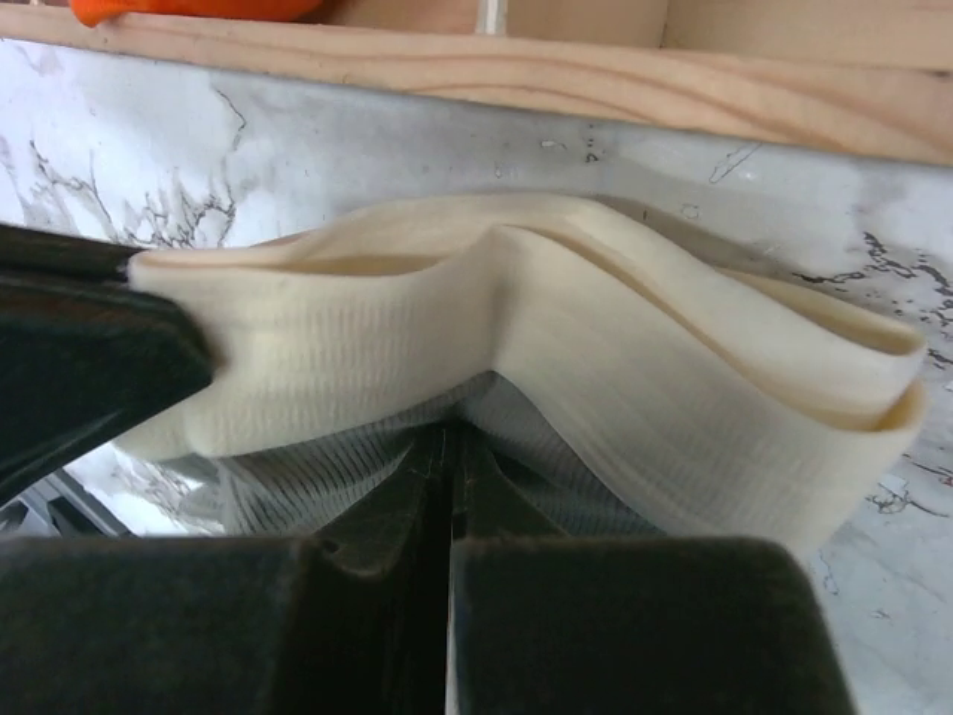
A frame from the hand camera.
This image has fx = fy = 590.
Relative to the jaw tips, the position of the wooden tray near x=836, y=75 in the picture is higher.
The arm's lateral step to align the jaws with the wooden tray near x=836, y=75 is 3 cm right.
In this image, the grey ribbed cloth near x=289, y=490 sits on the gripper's left.
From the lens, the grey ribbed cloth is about 11 cm away.
